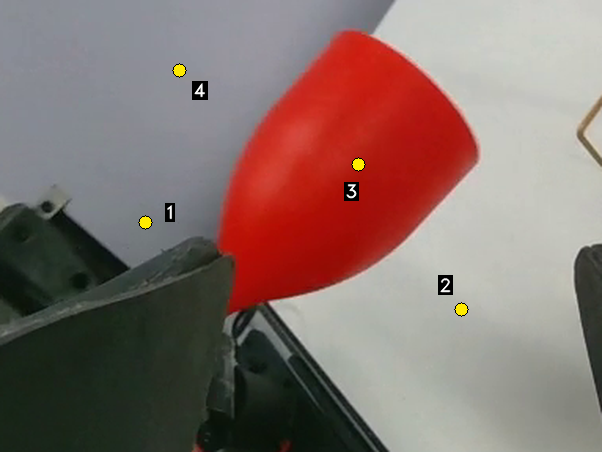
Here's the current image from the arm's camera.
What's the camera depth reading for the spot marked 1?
About 81.9 cm
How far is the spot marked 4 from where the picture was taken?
About 75.6 cm
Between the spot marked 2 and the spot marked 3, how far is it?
About 31.3 cm
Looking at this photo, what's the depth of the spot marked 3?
About 25.0 cm
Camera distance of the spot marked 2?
About 53.1 cm
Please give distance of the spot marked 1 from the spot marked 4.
About 18.2 cm
